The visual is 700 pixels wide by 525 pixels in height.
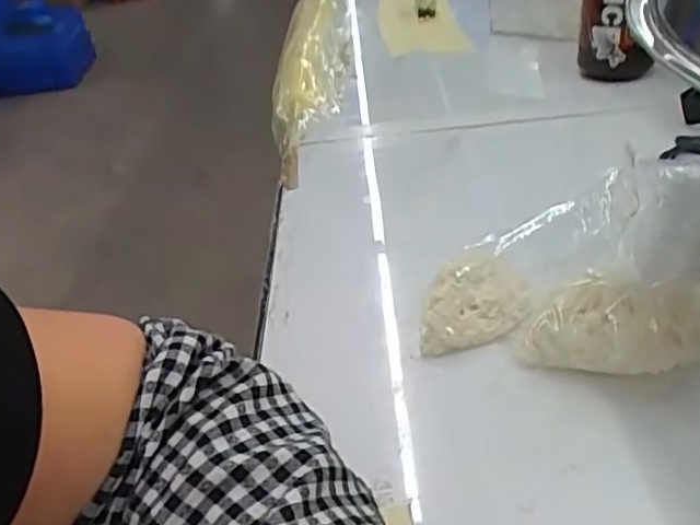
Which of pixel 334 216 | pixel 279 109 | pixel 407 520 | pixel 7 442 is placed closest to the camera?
pixel 7 442

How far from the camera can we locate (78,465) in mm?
244

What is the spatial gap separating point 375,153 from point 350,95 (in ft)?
0.401

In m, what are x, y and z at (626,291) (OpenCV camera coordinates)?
(0.129, 0.014, 0.315)

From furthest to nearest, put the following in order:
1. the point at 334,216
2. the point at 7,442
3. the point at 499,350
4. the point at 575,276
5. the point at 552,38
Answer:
the point at 552,38, the point at 334,216, the point at 499,350, the point at 575,276, the point at 7,442

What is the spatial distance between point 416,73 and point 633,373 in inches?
22.12

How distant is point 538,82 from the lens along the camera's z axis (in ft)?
2.924

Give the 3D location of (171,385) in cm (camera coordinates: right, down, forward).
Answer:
(-6.9, 4.7, 26.8)

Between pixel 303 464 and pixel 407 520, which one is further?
pixel 407 520

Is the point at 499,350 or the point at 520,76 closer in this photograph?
the point at 499,350

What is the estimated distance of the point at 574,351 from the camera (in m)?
0.327

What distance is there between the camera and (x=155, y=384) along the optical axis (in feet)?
0.865

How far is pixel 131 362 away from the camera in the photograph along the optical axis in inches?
10.94

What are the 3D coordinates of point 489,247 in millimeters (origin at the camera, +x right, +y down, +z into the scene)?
(79, -8, 383)

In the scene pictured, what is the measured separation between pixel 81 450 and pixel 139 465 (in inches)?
0.81

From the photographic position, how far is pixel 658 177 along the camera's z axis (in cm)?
31.3

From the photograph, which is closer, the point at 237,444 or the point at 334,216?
the point at 237,444

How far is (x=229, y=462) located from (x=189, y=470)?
13 millimetres

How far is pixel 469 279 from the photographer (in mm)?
378

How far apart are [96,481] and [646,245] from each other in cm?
24.5

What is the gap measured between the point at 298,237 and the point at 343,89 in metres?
0.216

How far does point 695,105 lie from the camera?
56.0 cm

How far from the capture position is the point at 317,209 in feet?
1.735
